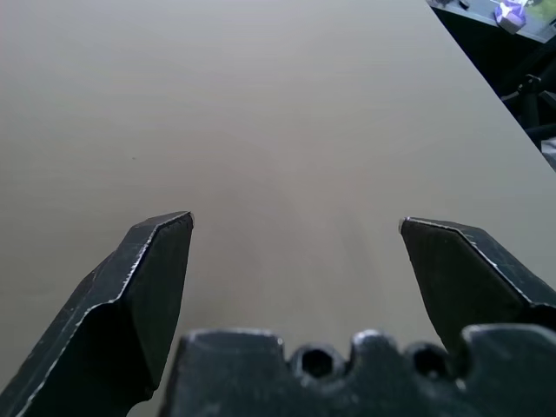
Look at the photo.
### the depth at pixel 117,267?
6.3 cm

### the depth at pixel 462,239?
7.3 cm

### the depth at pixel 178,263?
8.5 cm

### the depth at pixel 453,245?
7.6 cm

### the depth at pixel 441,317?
8.2 cm

